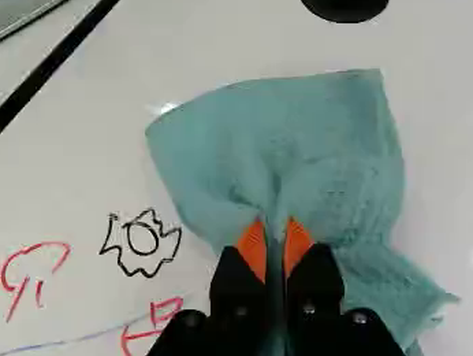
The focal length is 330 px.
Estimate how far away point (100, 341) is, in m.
0.202
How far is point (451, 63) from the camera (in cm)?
28.3
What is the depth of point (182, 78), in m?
0.278
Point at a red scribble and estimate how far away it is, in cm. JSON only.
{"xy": [48, 243], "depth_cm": 22.5}
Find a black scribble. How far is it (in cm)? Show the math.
Location: (137, 259)
Endpoints: (120, 267), (156, 216)
Apparent span = √((156 − 120)² + (267 − 216)²) = 62 px
Physical span ≈ 4.1 cm
Depth = focal length × physical span ÷ apparent span = 330 × 4.1 ÷ 62 = 21.8 cm
